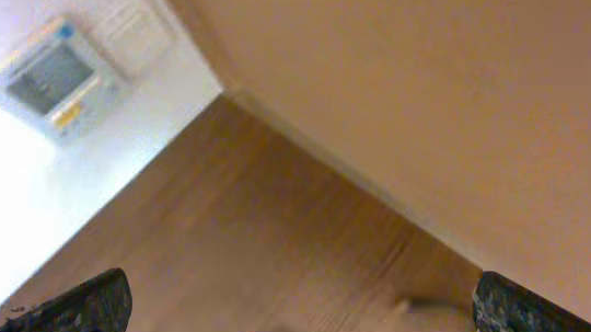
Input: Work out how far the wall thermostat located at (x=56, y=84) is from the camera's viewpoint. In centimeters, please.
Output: 42.7
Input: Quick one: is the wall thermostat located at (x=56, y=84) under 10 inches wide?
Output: Yes
